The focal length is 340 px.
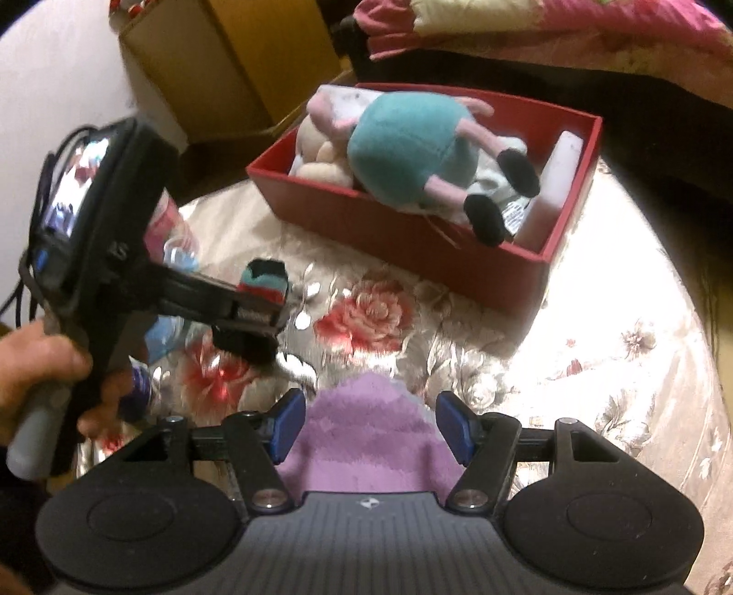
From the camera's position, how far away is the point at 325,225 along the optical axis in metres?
0.292

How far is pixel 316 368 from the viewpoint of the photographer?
0.811 ft

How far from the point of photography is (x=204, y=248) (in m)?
0.357

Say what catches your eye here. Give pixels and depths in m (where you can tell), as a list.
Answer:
- wooden cabinet (228,68): 0.609 m
- bed (572,32)
- purple fuzzy sock (366,439): 0.196 m

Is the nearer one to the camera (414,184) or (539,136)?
(414,184)

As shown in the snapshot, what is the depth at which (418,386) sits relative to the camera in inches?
8.65

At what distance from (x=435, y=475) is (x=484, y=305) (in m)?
0.122

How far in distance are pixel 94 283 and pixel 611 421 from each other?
0.291m

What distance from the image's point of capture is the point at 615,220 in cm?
23.2

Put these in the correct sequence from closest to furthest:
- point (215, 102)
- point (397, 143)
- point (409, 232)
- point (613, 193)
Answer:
point (397, 143)
point (409, 232)
point (613, 193)
point (215, 102)

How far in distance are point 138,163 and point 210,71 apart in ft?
2.697

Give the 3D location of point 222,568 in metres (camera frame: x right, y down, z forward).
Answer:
(-0.022, 0.037, 0.037)

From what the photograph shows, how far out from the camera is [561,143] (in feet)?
0.691

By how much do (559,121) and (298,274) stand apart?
0.909ft

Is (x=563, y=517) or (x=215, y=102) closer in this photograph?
(x=563, y=517)

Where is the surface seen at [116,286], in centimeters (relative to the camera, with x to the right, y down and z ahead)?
(-11.3, -1.4, 12.1)

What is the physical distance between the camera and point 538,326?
214 millimetres

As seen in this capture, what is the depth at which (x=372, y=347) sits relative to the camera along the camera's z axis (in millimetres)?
243
